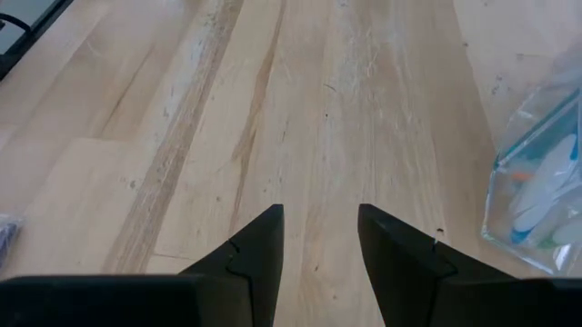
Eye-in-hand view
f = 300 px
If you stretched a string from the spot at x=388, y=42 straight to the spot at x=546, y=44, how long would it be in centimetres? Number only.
16.2
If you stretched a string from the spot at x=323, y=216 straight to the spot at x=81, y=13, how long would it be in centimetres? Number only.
33.1
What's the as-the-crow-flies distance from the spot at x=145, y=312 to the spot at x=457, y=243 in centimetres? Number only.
19.9
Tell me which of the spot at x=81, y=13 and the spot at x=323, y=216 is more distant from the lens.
spot at x=81, y=13
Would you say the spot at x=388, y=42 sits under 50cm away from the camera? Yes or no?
Yes
